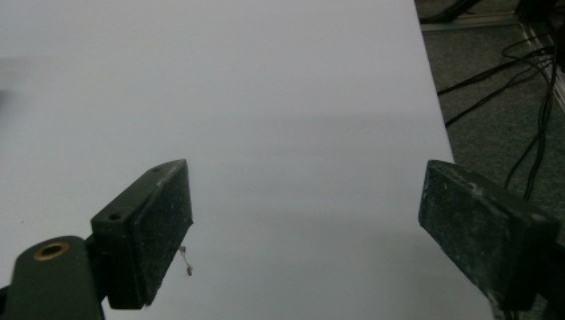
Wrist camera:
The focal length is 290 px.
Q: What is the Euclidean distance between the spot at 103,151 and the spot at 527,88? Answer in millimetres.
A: Somewhere around 1259mm.
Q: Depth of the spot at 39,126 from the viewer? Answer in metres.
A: 0.203m or so.
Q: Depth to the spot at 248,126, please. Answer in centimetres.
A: Estimated at 16.6cm.
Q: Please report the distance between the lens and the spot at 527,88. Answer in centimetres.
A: The depth is 97.4cm.
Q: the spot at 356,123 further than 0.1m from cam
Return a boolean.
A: true
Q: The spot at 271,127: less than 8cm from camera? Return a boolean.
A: false
